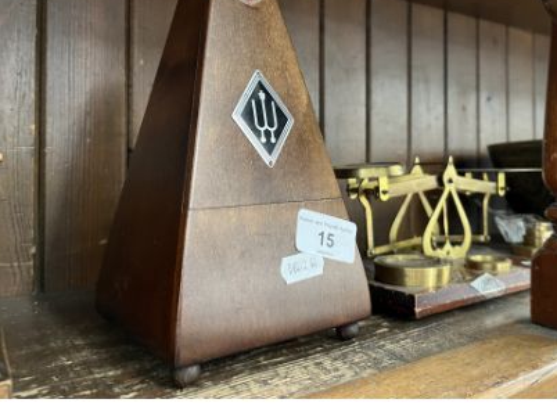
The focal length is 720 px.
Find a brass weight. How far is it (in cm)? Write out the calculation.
Location: (412, 270)
Edges: (374, 268), (451, 273)
Size in pixels = √((451 - 374)² + (273 - 268)²) = 77 px
True size ≈ 4.7 cm
Distance = focal length · true size / size in pixels = 720 · 4.7 / 77 = 43.9 cm
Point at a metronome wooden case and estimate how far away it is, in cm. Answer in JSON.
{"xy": [226, 184], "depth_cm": 35.6}
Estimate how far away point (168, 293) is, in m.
0.340
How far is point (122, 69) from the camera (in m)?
0.511
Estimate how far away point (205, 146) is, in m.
0.354
